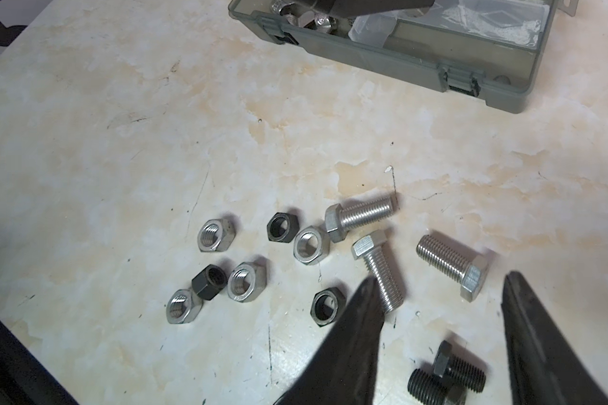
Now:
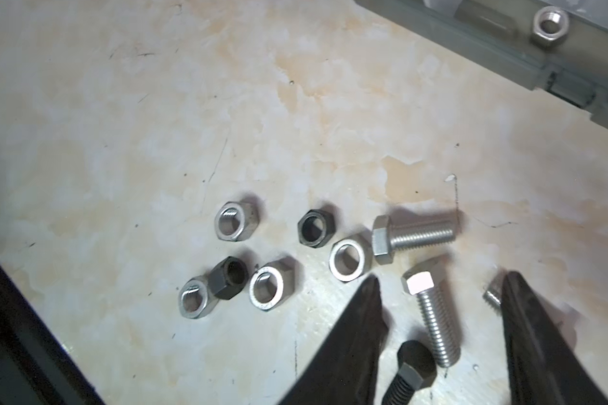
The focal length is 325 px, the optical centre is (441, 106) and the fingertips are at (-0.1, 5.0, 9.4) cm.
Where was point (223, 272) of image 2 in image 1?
[205, 275]
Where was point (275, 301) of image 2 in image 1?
[249, 292]
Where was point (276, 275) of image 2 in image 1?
[250, 271]
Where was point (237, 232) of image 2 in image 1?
[216, 243]
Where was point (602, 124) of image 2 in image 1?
[495, 107]
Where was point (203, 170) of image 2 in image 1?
[187, 202]
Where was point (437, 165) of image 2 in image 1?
[377, 161]
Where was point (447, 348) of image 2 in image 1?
[390, 295]
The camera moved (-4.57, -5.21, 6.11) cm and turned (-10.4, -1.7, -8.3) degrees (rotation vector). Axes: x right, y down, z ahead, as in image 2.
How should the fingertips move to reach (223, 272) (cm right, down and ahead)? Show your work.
Same point in image 1: (205, 275)
Lens distortion: small
Corrected for the turn = (205, 275) rotated by (10.4, 1.7, 8.3) degrees = (218, 172)
Disparity in y = 172 - 272 = -100 px
Pixels from centre = 172 - 106 = 66 px
Depth = (focal length * move down - pixels from centre * move ahead) / disparity = (325 * (-5.21) - 66 * 6.11) / (-100) = (-1693.25 - 403.26) / (-100) = -2096.51 / (-100) = 21.0 cm
Right of the camera ~ -14.1 cm
Down from the camera ~ 10.1 cm
Offset = (right, down, depth) - fingertips = (-14.1, 10.1, 21.0) - (-0.1, 5.0, 9.4) = (-14.0, 5.1, 11.6) cm
Is that point where the fingertips would close? no
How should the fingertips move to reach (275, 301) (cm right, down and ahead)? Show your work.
Same point in image 1: (249, 292)
Lens distortion: small
Corrected for the turn = (249, 292) rotated by (10.4, 1.7, 8.3) degrees = (257, 193)
Disparity in y = 193 - 301 = -108 px
Pixels from centre = 193 - 106 = 87 px
Depth = (focal length * move down - pixels from centre * move ahead) / disparity = (325 * (-5.21) - 87 * 6.11) / (-108) = (-1693.25 - 531.57) / (-108) = -2224.82 / (-108) = 20.6 cm
Right of the camera ~ -10.5 cm
Down from the camera ~ 11.6 cm
Offset = (right, down, depth) - fingertips = (-10.5, 11.6, 20.6) - (-0.1, 5.0, 9.4) = (-10.4, 6.6, 11.2) cm
Is that point where the fingertips would close? no
